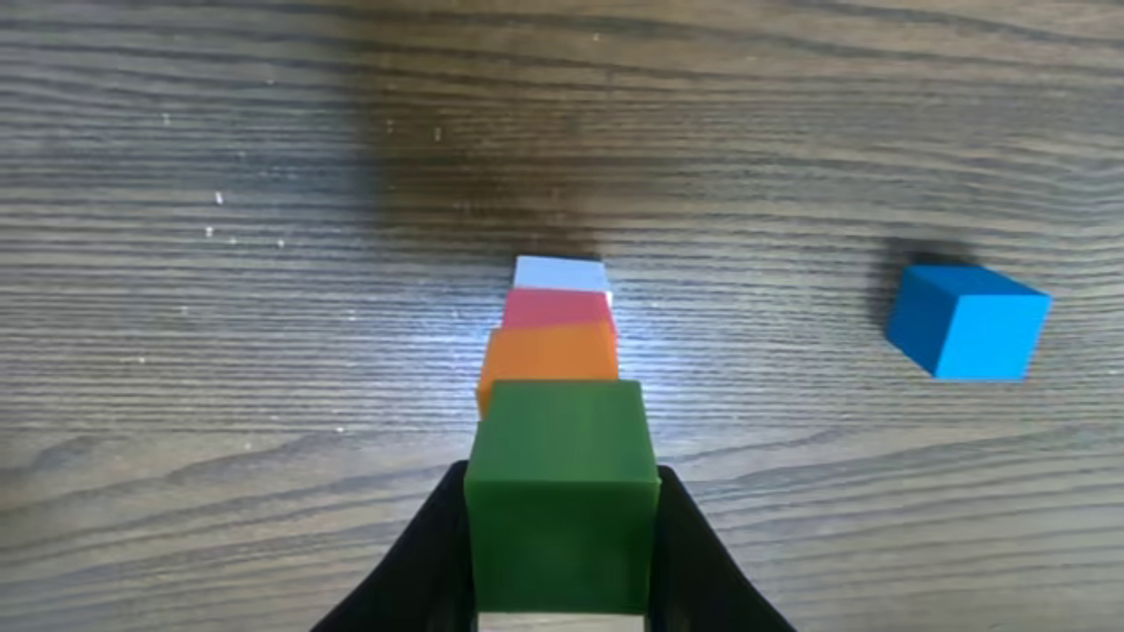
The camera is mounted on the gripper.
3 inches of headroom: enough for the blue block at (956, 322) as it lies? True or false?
true

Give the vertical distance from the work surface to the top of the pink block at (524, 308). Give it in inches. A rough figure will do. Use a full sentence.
Measured up from the work surface, the highest point of the pink block at (524, 308) is at 2 inches.

